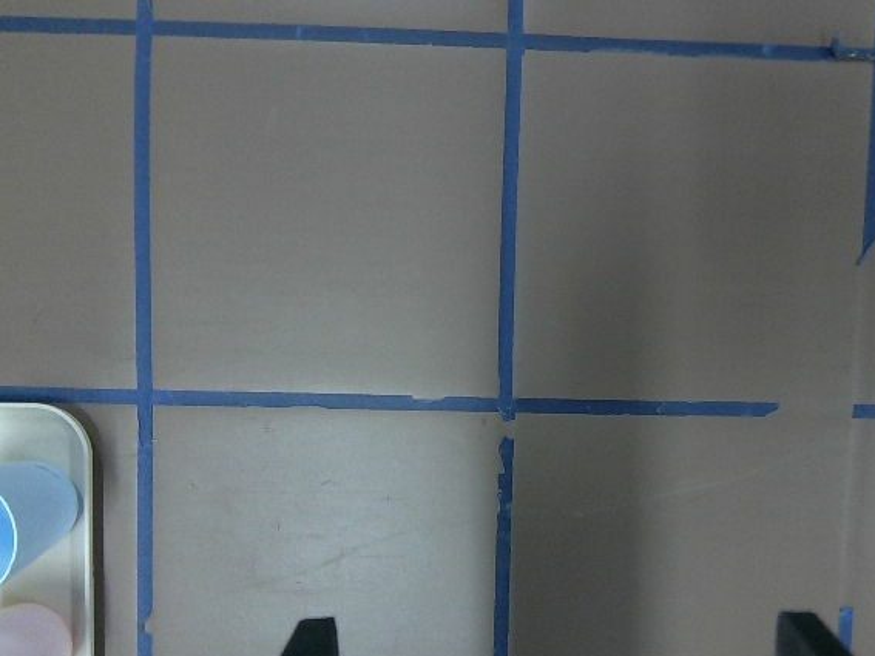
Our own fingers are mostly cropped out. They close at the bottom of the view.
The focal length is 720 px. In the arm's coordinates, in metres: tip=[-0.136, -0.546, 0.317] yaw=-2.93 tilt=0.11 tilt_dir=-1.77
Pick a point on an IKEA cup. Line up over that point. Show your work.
IKEA cup: pixel (39, 497)
Spot straight below the gripper: (501, 451)
Offset right in the picture ~ -0.276 m
Offset up in the picture ~ -0.014 m
Picture right, in the arm's axes = (cos(yaw), sin(yaw)) = (cos(-2.93), sin(-2.93)) = (-0.978, -0.210)
Picture up, in the arm's axes = (-sin(yaw), cos(yaw)) = (0.210, -0.978)
Move = offset right * picture right + offset up * picture up = -0.276 * (-0.978, -0.210) + (-0.014) * (0.210, -0.978) = (0.267, 0.072) m
Goal = tip + move = (-0.136, -0.546) + (0.267, 0.072) = (0.131, -0.474) m
Length of the move = sqrt(0.267**2 + 0.072**2) = 0.277 m
Lined up before the move (within 0.02 m)? 0.277 >= 0.02, so no
